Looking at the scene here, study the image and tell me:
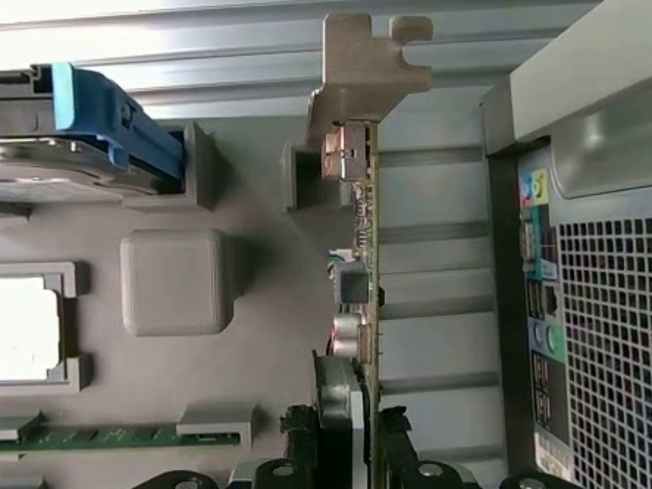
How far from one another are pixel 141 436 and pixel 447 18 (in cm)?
26.2

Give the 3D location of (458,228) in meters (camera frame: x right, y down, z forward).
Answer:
(0.069, -0.008, 0.304)

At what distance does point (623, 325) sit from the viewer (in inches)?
7.99

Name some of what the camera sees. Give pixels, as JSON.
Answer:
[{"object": "silvery metal bracket", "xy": [366, 56]}, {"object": "gpu", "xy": [360, 247]}]

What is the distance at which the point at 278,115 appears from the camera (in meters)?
0.302

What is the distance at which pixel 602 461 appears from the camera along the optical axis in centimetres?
22.3

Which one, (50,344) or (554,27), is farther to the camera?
(554,27)

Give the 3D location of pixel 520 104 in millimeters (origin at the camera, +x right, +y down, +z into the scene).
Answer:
(81, -58, 243)

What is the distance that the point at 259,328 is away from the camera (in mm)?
297

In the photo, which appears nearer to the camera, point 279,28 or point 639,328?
point 639,328

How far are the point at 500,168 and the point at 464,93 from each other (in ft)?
0.154

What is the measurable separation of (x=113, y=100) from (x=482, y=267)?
213mm

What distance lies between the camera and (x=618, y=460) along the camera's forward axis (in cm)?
21.2

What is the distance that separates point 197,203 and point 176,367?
0.091m

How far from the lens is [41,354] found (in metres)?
0.276

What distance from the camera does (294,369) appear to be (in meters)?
0.298

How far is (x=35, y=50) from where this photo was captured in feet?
0.979

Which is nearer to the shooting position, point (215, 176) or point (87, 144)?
point (87, 144)
